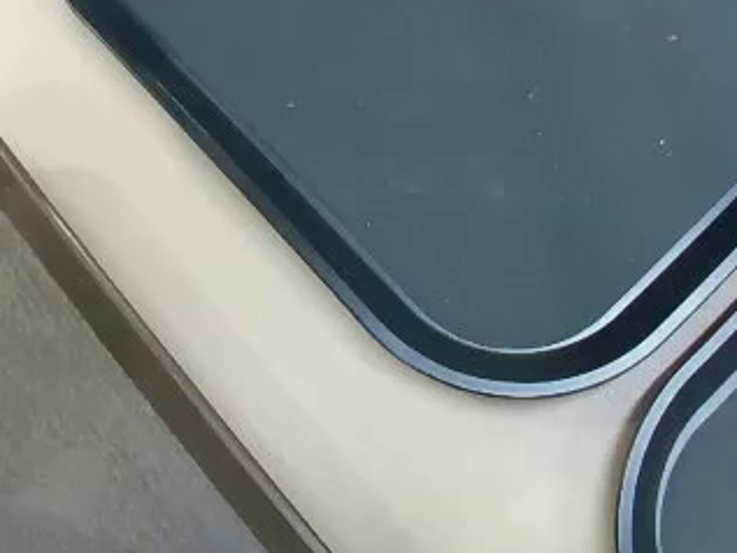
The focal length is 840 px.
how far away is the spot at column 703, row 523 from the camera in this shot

22.6 centimeters

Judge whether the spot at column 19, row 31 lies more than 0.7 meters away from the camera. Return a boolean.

false

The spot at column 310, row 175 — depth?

25.8 centimeters

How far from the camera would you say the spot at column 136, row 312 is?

25.4 centimeters

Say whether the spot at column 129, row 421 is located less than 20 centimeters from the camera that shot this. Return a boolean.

false

